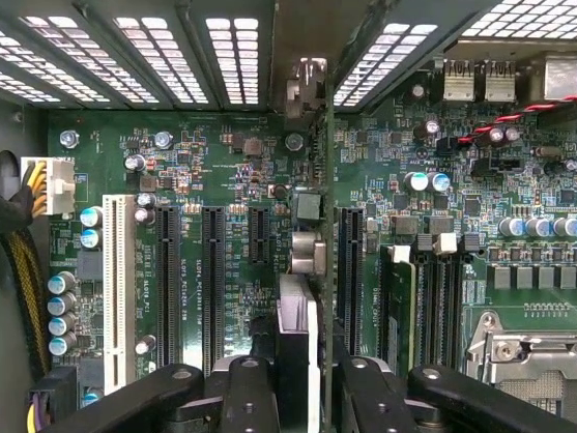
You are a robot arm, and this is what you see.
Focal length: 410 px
Depth comparison between the spot at pixel column 358, row 313 and the spot at pixel column 192, row 36: which is farther?

the spot at pixel column 358, row 313

For the log: distance between the spot at pixel column 103, row 247 and the spot at pixel column 414, row 124?

150 millimeters

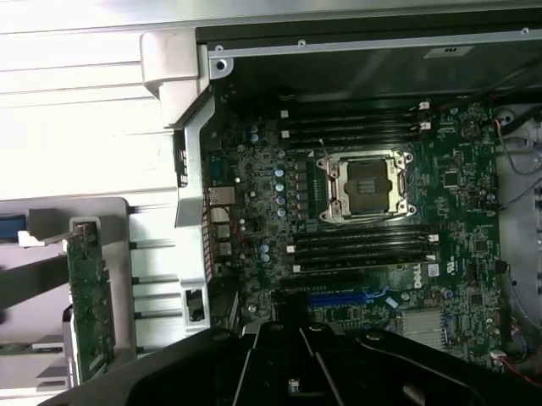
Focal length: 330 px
For the log: distance between the spot at pixel column 26, row 148 and the spot at pixel column 488, row 281?

526 millimeters

